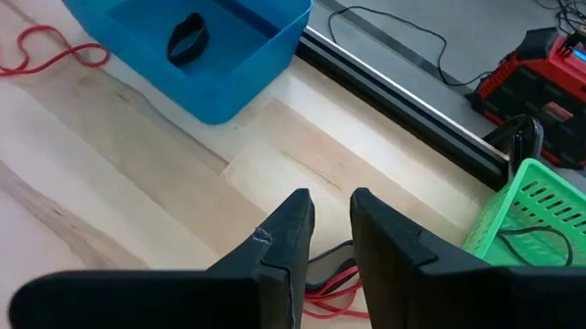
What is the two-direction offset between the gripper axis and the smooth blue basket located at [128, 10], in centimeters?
The sideways and vertical offset from the gripper's axis to the smooth blue basket located at [128, 10] is 18cm to the left and 7cm up.

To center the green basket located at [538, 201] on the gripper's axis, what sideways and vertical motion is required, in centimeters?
To line the gripper up with the green basket located at [538, 201] in its own frame, it should move 17cm to the right and 7cm down.

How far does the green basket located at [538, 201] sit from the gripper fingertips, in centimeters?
About 21cm from the green basket located at [538, 201].

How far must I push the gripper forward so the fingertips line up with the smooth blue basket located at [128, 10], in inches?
The smooth blue basket located at [128, 10] is 9in ahead.

